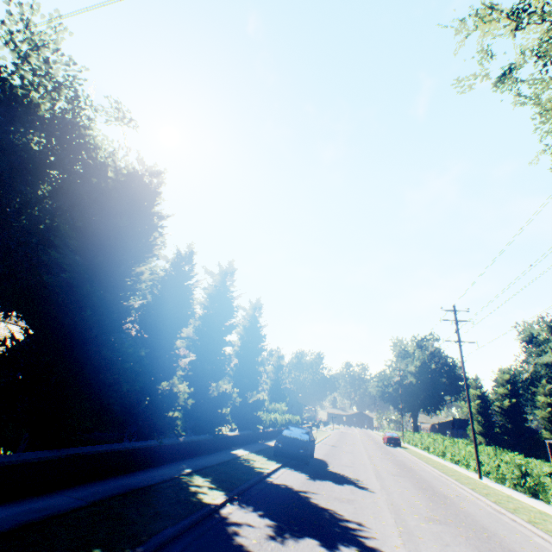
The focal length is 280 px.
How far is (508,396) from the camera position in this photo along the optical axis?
149 ft

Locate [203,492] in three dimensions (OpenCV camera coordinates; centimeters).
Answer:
(-199, 596, 762)

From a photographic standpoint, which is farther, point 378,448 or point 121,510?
point 378,448

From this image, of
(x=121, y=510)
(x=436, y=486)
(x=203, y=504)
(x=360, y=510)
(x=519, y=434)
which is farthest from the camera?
(x=519, y=434)

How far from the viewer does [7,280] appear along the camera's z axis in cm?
971

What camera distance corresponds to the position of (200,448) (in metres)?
12.6

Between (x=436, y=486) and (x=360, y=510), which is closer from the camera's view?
(x=360, y=510)

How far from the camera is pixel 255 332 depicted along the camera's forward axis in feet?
74.1

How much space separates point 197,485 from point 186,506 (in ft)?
6.16

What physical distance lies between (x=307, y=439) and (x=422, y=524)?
818 cm

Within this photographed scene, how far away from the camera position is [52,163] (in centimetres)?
985

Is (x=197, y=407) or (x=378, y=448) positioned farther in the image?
(x=378, y=448)

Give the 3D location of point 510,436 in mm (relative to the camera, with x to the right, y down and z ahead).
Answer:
(36668, 25188, 43219)

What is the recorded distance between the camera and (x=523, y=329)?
65.0m

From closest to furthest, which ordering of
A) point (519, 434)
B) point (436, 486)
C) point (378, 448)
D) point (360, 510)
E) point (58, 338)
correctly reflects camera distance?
point (58, 338), point (360, 510), point (436, 486), point (378, 448), point (519, 434)

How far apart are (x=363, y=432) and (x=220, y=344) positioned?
2706 inches

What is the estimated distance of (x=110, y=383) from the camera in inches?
307

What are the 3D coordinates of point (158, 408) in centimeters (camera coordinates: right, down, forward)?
(-459, 516, 1077)

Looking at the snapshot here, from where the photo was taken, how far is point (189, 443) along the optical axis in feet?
38.6

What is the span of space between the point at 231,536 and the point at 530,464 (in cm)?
1687

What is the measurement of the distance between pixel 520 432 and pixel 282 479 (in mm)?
52014

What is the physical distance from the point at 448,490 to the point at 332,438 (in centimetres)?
2413

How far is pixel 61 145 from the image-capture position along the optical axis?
34.0 feet
